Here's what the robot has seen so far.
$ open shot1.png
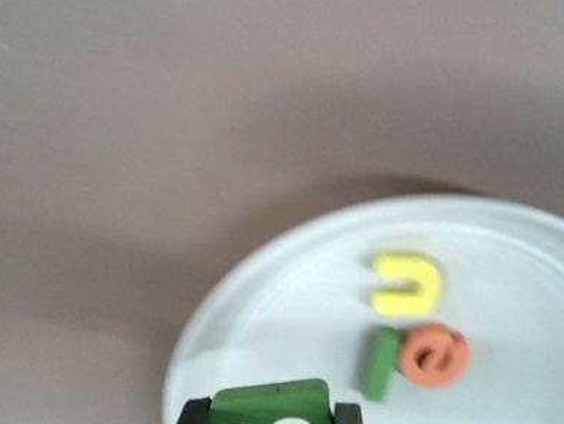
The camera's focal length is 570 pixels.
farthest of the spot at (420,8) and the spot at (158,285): the spot at (158,285)
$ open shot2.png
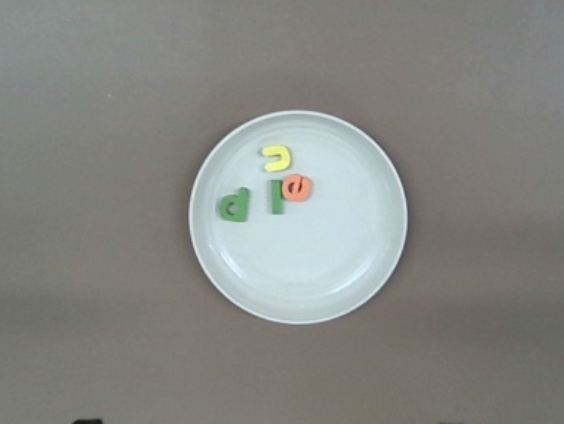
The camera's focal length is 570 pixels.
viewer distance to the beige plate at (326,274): 54.2 cm
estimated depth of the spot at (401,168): 52.1 cm
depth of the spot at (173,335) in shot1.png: 22.9 cm
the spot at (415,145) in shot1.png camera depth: 19.3 cm
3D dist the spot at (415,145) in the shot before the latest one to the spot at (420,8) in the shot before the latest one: 4.4 cm
